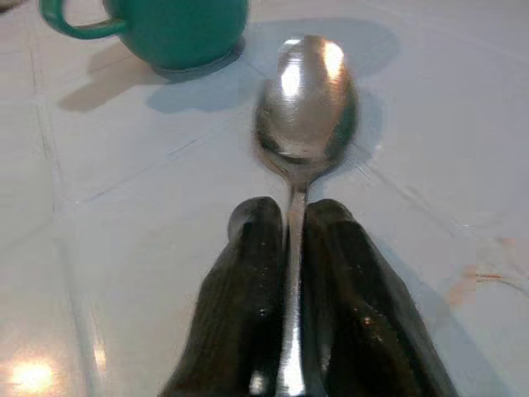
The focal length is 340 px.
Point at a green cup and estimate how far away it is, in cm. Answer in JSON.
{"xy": [177, 35], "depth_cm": 17.1}
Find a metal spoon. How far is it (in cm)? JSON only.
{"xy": [306, 115], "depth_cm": 12.9}
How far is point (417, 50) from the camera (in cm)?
17.9
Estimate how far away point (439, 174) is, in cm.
12.0
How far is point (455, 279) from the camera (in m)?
0.095
